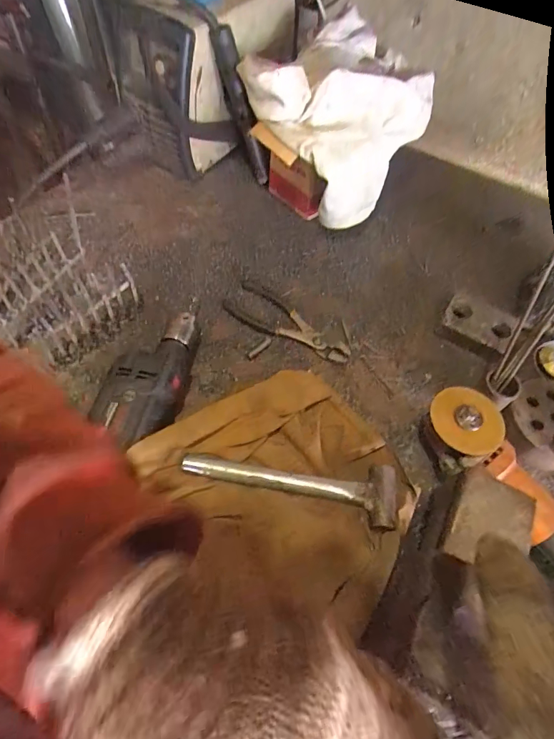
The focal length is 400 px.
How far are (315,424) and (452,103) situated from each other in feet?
1.992

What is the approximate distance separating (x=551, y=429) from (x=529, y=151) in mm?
558

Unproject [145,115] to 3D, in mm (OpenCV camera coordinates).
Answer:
(-198, -383, 607)

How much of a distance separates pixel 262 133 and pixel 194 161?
0.144m

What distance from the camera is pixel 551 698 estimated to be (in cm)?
15.1

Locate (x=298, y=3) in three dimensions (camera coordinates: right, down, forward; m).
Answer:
(0.034, -0.576, 0.634)

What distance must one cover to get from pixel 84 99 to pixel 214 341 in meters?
0.763

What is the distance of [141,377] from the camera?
18.39 inches

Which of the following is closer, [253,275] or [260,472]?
[260,472]

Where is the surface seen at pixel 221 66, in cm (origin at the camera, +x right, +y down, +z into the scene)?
(-7.6, -41.2, 54.8)

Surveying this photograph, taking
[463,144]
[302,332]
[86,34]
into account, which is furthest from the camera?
[86,34]

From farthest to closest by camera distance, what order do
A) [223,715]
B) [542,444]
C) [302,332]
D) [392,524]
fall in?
[302,332] → [542,444] → [392,524] → [223,715]

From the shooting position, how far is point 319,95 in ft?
1.800

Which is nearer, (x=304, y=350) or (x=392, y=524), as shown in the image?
(x=392, y=524)

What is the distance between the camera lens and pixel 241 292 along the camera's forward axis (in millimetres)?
613

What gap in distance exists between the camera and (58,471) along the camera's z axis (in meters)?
0.188

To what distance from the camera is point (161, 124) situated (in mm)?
605

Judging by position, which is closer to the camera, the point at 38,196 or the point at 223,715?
the point at 223,715

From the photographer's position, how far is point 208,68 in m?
0.543

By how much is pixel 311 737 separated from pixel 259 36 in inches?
31.17

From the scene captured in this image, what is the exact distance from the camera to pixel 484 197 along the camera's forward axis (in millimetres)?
679

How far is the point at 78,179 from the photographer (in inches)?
24.91

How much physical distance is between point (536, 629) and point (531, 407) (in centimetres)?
38.9
